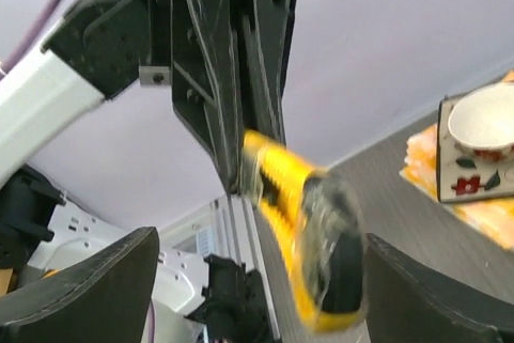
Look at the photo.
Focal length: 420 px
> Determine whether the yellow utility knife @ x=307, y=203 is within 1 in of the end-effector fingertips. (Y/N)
N.
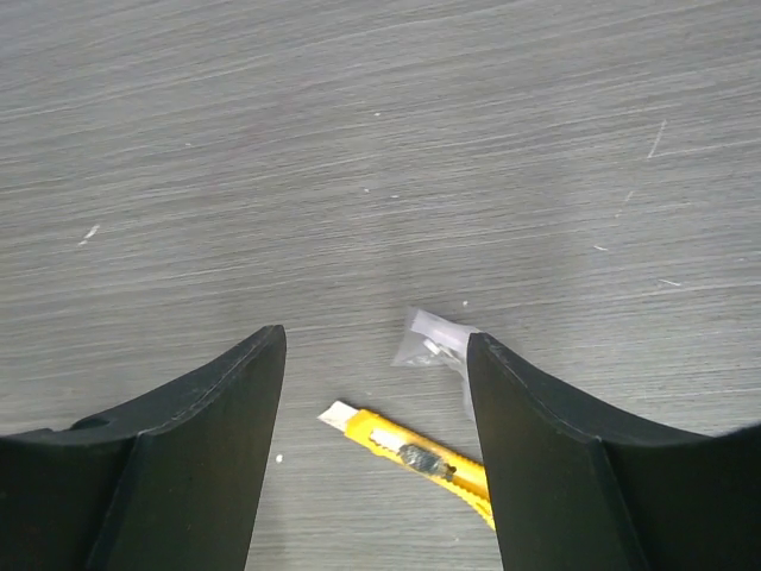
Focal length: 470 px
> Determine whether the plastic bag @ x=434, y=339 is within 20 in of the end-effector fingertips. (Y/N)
Y.
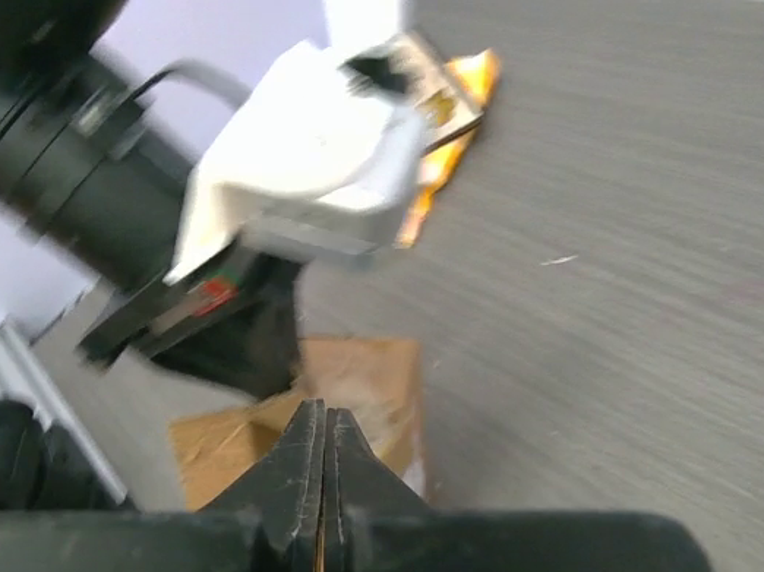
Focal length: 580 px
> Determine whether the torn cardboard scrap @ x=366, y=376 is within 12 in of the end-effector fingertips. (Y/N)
Y.
